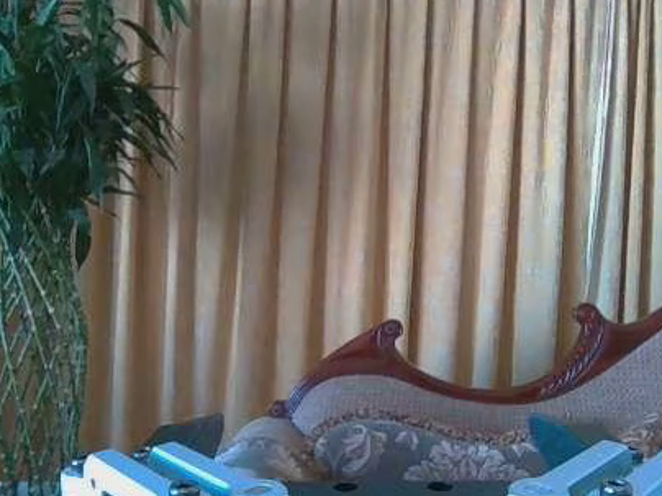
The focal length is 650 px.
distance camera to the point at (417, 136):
2.39 m.
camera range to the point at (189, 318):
2.47 m.
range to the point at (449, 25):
2.39 m.
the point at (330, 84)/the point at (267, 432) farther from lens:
The point at (330, 84).
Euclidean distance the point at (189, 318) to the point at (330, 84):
1.03 m.
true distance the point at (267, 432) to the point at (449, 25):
1.60 m.
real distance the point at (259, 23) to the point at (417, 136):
0.73 m.
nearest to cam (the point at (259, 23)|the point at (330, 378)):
The point at (330, 378).
